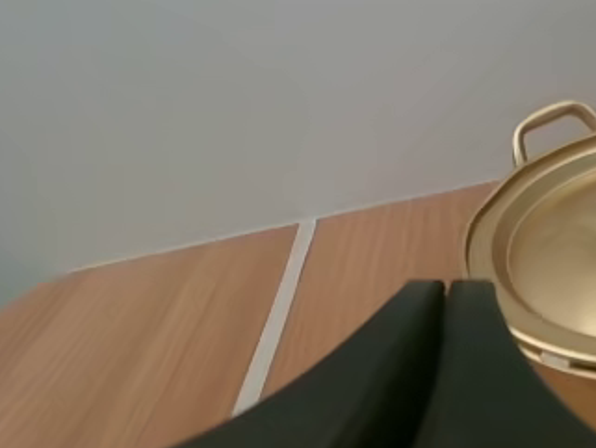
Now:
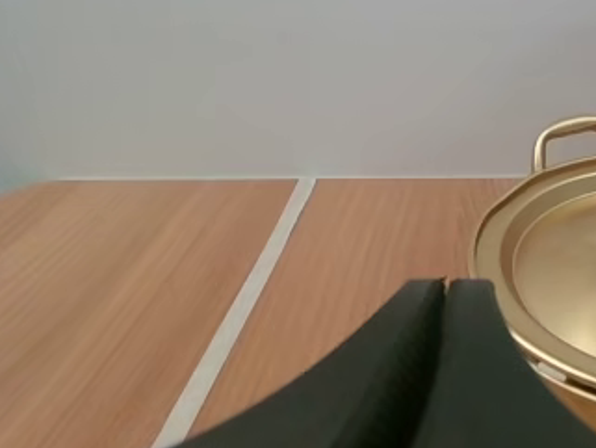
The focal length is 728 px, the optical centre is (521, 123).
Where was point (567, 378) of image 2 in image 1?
[570, 363]
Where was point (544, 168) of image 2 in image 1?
[526, 162]
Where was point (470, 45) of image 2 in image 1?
[437, 57]
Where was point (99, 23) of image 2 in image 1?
[73, 112]
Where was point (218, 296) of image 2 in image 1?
[238, 353]
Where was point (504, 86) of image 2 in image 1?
[479, 90]
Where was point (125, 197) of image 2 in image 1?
[135, 276]
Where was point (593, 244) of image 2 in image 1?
[582, 226]
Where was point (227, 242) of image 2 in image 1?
[239, 299]
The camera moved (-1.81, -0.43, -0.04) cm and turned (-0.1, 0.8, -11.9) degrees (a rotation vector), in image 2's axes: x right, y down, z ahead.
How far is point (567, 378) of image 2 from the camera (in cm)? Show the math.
Match in image 1: (570, 363)
Lens distortion: small
Without the rotation = (570, 363) rotated by (0.1, -0.8, 11.9) degrees = (510, 365)
Shift in x = 510 - 567 = -57 px
Pixels from centre = 510 - 521 = -11 px
Depth = (focal length × move right - pixels from centre × move ahead) / shift = (728 × (-1.81) - (-11) × (-0.04)) / (-57) = (-1317.68 - 0.44) / (-57) = -1318.12 / (-57) = 23.1 cm
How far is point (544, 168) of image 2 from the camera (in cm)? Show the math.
Match in image 1: (526, 162)
Lens distortion: small
Without the rotation = (526, 162) rotated by (0.1, -0.8, 11.9) degrees = (508, 160)
Shift in x = 508 - 544 = -36 px
Pixels from centre = 508 - 521 = -13 px
Depth = (focal length × move right - pixels from centre × move ahead) / shift = (728 × (-1.81) - (-13) × (-0.04)) / (-36) = (-1317.68 - 0.52) / (-36) = -1318.2 / (-36) = 36.6 cm
